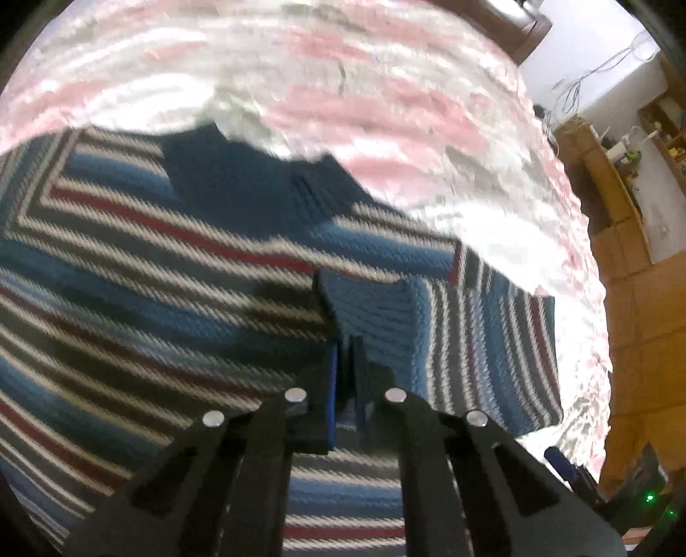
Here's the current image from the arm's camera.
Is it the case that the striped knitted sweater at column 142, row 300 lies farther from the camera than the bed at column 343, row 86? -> No.
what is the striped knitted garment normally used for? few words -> wearing to keep warm
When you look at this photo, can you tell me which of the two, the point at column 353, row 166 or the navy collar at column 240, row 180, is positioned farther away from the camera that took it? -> The point at column 353, row 166.
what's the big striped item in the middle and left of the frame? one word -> sweater
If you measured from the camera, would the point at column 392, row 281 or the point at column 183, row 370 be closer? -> The point at column 183, row 370.
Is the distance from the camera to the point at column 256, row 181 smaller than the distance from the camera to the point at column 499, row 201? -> Yes.
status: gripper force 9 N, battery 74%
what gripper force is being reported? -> The gripper force is 9 N.
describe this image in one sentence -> A dark gripper reaches over a striped knitted sweater with a folded sleeve, laid out on a shiny pink-and-white bedspread.
